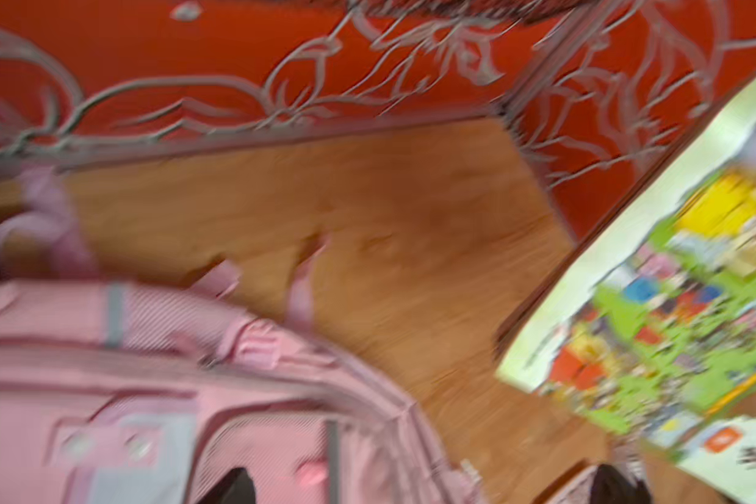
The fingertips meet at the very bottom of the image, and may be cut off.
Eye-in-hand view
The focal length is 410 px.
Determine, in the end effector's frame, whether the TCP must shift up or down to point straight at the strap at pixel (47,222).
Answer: down
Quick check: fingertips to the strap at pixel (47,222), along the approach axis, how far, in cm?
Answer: 26.5 cm
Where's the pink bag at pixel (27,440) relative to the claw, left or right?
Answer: left
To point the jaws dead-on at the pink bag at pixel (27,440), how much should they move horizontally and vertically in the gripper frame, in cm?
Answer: left: 24.3 cm / down: 12.5 cm
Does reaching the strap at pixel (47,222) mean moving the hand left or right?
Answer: left
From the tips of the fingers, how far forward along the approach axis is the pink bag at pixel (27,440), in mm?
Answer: 121 mm
